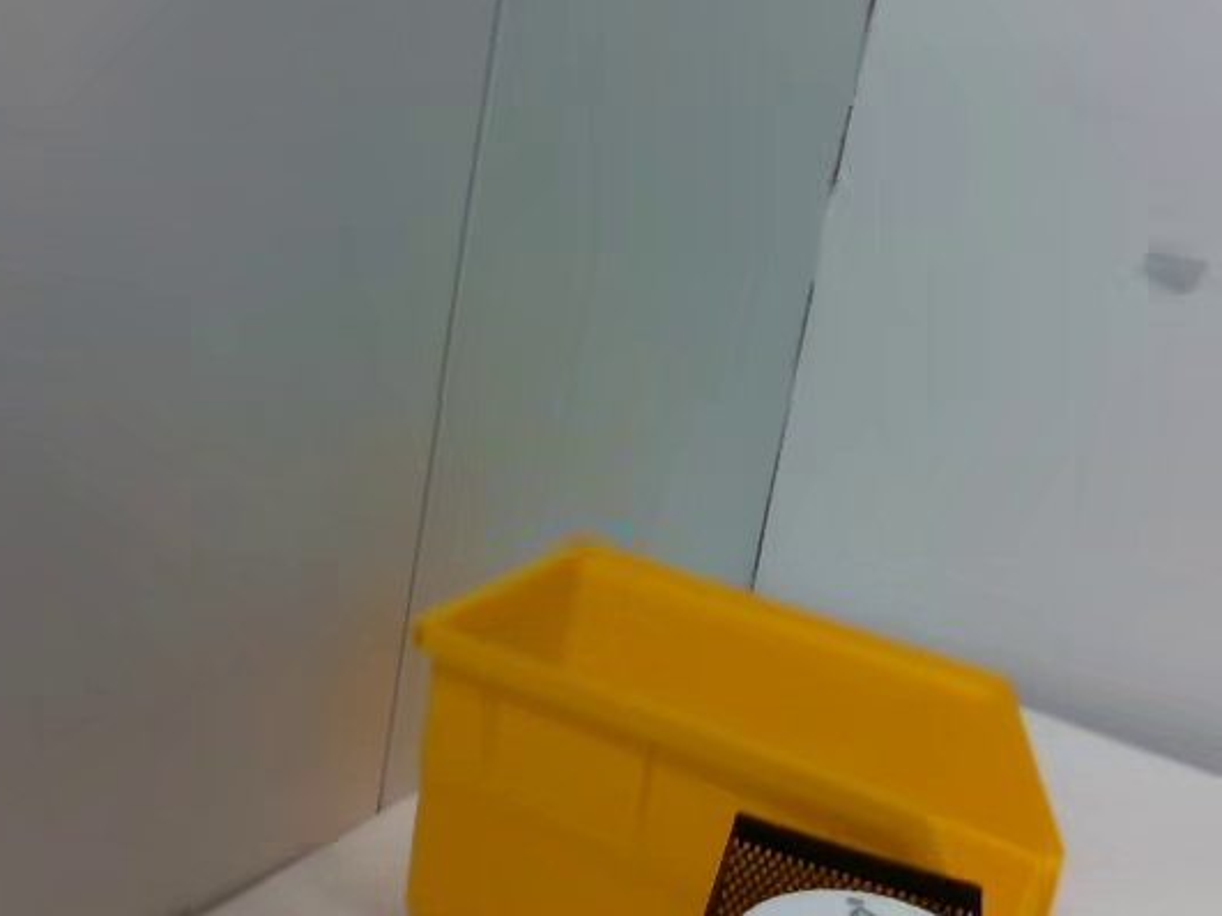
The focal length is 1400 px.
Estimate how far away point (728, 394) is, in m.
0.839
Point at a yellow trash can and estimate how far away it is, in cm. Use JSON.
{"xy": [627, 703], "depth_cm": 46.5}
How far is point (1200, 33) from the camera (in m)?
0.784
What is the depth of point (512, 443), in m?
0.632
